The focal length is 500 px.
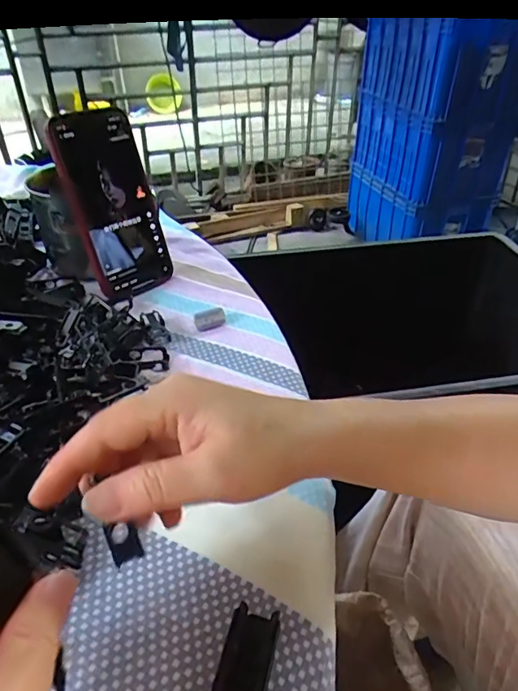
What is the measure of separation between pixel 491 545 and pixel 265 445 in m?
0.236

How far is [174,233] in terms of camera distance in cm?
57.1

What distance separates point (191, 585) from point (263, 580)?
0.037 metres

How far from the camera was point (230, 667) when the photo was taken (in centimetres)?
21.5

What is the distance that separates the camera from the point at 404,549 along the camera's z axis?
426 millimetres

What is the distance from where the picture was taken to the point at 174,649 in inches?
9.06

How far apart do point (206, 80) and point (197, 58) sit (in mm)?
182

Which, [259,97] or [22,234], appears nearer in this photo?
[22,234]

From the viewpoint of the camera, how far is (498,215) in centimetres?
243.1

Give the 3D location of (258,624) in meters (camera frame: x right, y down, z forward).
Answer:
(0.000, 0.129, 0.231)

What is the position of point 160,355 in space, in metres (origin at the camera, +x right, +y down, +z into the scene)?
(-0.078, 0.008, 0.394)

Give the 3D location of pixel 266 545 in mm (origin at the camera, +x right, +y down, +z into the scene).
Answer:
(4, 109, 273)

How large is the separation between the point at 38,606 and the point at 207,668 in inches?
3.48

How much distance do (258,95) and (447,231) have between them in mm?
1170

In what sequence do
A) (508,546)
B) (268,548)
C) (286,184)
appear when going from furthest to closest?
(286,184), (508,546), (268,548)

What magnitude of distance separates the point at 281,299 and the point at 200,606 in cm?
89.2

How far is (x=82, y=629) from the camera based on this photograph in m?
0.237

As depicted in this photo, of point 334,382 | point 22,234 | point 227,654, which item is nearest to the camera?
point 227,654

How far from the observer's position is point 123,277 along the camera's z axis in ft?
1.522

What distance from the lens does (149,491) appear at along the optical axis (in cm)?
20.1

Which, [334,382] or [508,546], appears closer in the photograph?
[508,546]

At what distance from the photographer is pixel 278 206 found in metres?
2.561

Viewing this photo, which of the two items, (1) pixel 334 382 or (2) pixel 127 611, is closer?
(2) pixel 127 611
